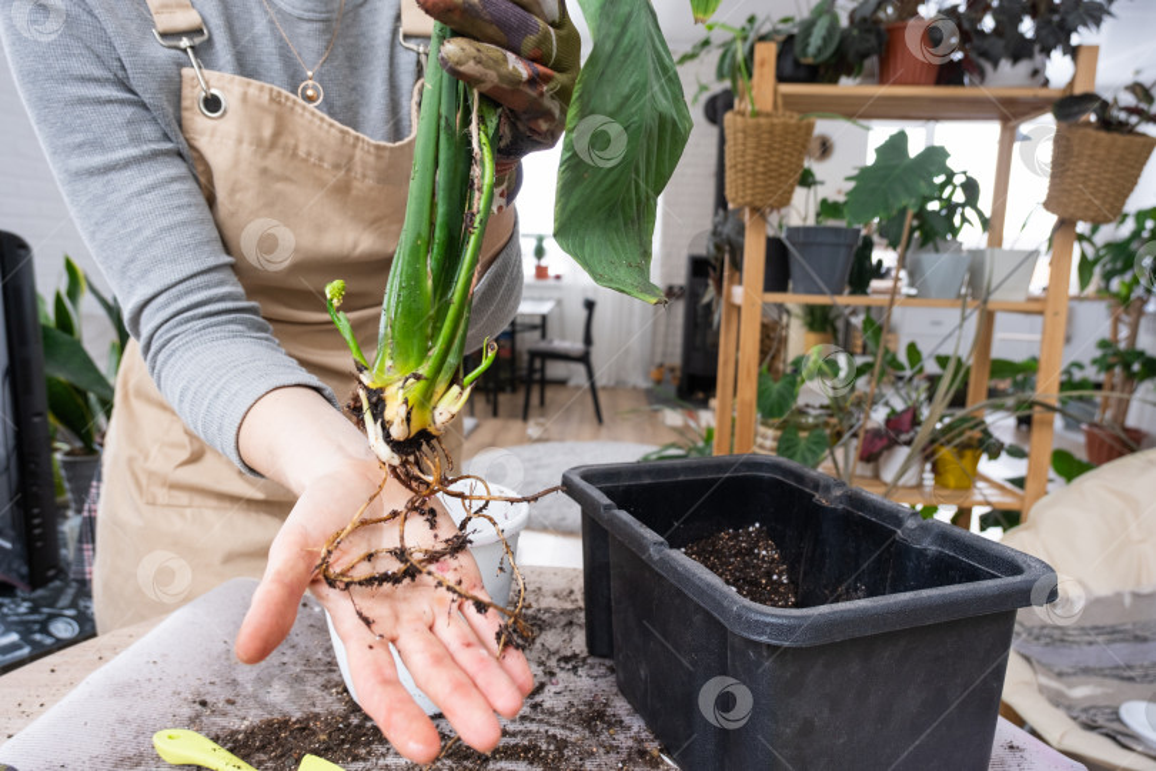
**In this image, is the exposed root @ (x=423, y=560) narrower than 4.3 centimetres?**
No.

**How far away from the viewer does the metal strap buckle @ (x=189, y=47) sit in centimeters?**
It's about 58.7 centimetres away.

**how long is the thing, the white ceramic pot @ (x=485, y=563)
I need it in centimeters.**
15.8 centimetres.

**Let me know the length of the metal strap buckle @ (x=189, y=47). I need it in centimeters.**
Roughly 6.4 centimetres.

